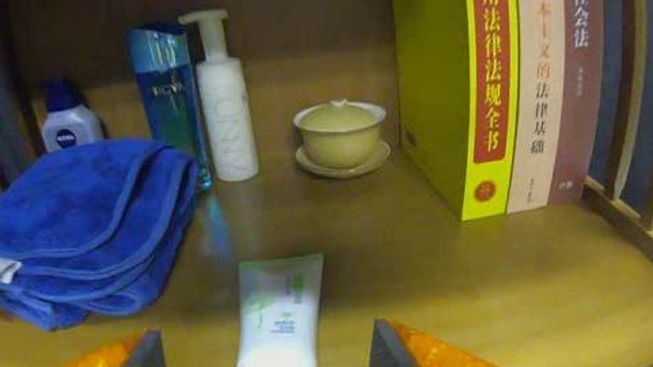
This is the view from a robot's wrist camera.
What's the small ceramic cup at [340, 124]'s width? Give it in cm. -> 7.0 centimetres
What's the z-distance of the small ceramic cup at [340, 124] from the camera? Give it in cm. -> 38.7 centimetres
